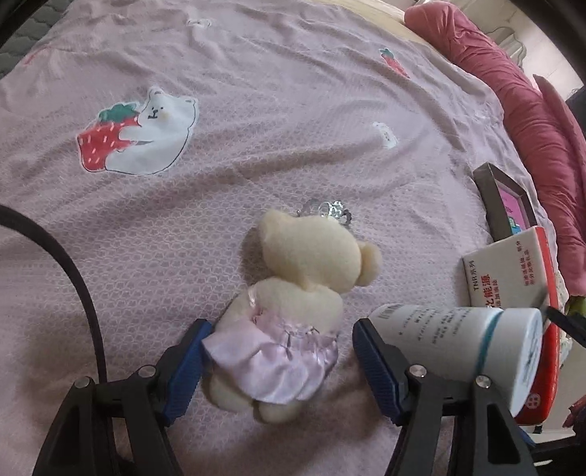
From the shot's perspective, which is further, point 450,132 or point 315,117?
point 450,132

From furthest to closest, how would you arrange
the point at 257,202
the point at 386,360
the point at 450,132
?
the point at 450,132
the point at 257,202
the point at 386,360

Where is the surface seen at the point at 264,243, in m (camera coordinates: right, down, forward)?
(-0.014, 0.003, 0.116)

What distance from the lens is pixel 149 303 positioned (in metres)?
0.101

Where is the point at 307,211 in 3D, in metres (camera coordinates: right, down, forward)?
(0.009, -0.015, 0.141)

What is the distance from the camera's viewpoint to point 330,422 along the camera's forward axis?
0.111 metres

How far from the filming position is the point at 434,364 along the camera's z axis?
0.283 ft

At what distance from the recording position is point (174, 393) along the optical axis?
6.3 cm

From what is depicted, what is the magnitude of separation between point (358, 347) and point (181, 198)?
12.1 cm

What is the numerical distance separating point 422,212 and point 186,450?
0.799 ft

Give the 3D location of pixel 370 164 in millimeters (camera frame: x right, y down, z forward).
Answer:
(64, -62, 189)

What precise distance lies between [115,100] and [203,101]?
77 millimetres

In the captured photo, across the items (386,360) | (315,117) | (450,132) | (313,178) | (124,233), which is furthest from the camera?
(450,132)

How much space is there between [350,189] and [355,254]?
7.2 cm

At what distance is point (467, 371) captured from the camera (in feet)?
0.229

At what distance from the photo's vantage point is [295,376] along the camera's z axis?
0.092 meters

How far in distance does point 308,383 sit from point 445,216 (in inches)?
7.97

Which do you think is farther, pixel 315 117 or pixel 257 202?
pixel 315 117

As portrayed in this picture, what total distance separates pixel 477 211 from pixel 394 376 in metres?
0.263

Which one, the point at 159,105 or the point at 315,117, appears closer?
the point at 159,105

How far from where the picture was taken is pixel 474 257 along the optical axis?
0.597ft

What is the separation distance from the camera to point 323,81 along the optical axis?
0.715 feet

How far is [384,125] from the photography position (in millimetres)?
222
